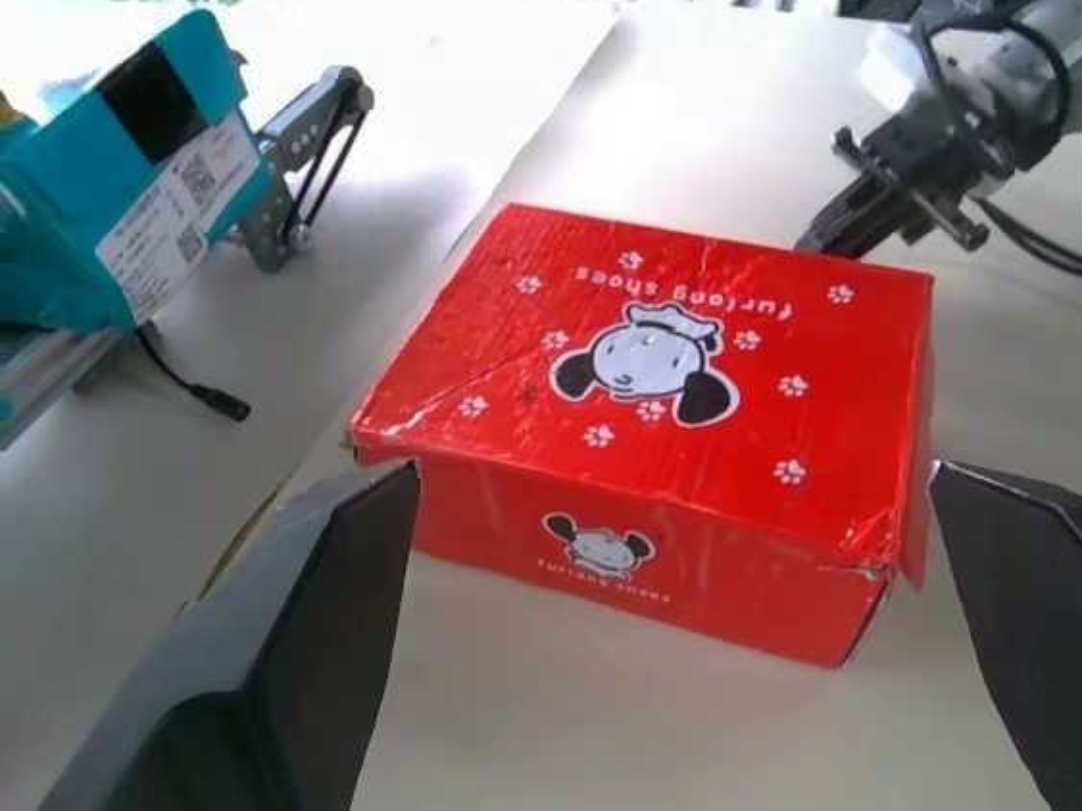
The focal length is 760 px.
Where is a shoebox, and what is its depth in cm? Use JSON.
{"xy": [663, 425], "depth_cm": 28.3}
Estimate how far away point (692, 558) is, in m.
0.279
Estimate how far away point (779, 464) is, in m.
0.270
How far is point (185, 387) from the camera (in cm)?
39.5
